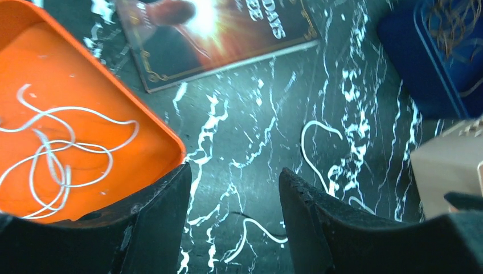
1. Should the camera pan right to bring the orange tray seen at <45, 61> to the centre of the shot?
no
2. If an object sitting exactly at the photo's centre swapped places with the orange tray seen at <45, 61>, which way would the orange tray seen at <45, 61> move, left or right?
right
